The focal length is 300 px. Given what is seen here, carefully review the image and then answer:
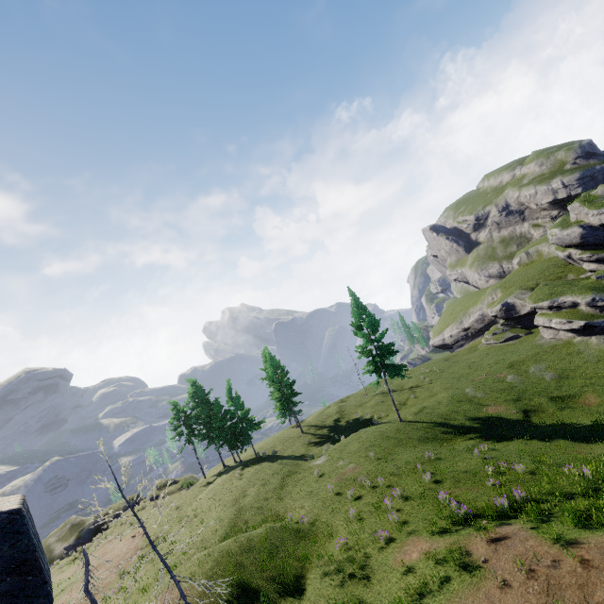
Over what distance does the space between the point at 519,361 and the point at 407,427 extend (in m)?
18.2

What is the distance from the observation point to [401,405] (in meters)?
39.9

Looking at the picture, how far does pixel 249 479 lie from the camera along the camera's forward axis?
99.6 feet

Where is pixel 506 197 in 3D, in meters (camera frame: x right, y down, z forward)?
(43.89, -22.40, 64.88)

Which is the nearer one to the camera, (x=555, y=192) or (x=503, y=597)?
(x=503, y=597)

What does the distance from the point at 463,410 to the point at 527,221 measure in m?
51.4

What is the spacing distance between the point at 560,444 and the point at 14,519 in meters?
28.2

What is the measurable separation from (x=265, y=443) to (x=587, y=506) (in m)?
41.6

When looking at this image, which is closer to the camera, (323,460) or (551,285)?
(323,460)

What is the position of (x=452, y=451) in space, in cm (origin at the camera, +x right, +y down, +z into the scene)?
(1168, 1161, 2344)

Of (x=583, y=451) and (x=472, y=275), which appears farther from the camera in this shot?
(x=472, y=275)

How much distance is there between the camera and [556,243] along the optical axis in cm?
4069

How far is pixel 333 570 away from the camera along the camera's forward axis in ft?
49.4

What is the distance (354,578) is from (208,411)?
3313cm

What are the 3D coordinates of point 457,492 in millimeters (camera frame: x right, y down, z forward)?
(9157, 11216, 17812)

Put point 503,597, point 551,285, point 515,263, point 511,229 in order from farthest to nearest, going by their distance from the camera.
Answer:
point 511,229
point 515,263
point 551,285
point 503,597

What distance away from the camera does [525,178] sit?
63.2m

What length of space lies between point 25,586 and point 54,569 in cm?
5942

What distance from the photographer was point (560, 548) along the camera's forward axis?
10812 mm

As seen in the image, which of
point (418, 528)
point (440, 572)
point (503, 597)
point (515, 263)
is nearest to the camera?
point (503, 597)

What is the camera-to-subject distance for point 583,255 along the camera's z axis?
38781 mm

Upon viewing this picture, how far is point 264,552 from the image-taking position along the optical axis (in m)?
17.5

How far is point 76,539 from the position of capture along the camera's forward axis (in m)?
44.4
